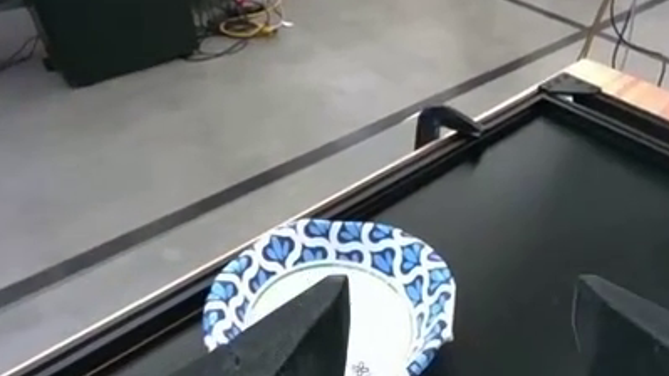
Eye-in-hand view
**Question:** Using depth, how far is the point at (646, 46) from the point at (295, 59)?
A: 11.0 feet
B: 6.1 feet
C: 19.6 feet
**Answer:** B

**Question:** Find the distance between the point at (569, 368) and the camera.
A: 0.5 feet
B: 1.3 feet
C: 0.8 feet
D: 0.3 feet
**Answer:** B

**Question:** If you stretched a string from the point at (7, 54) straight to the point at (346, 78), how long would it be?
A: 5.4 feet
B: 1.7 feet
C: 3.1 feet
**Answer:** A

